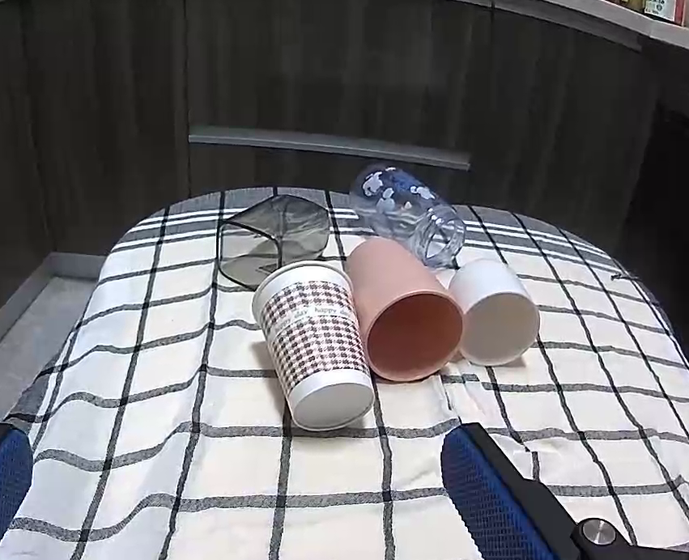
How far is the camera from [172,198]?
3.459 ft

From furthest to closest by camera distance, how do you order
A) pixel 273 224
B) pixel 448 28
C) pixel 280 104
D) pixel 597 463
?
pixel 280 104 > pixel 448 28 > pixel 273 224 > pixel 597 463

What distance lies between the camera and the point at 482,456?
9.7cm

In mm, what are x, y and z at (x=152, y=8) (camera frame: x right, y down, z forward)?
(-350, -541, 821)

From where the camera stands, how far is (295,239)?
1.471 ft

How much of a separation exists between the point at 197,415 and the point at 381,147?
0.807m

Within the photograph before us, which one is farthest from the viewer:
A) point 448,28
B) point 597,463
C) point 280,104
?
point 280,104

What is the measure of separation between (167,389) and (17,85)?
3.077 feet

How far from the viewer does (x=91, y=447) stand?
25.5 cm

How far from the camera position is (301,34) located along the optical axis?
2.847ft

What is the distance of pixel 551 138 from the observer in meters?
0.972

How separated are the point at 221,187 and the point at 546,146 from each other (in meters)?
0.712

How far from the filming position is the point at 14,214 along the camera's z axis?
92.4cm

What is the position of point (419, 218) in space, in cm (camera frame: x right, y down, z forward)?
(7.3, -5.8, 47.0)

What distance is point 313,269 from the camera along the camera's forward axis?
0.333m

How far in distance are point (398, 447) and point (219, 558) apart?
132 mm

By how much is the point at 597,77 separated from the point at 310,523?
1.018m

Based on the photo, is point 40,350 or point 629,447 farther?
point 40,350

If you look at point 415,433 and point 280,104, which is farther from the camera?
point 280,104

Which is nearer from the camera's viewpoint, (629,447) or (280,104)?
(629,447)

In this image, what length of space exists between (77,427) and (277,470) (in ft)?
0.408

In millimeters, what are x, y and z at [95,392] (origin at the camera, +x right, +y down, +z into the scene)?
(-162, 75, 293)

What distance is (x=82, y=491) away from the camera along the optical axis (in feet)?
0.744
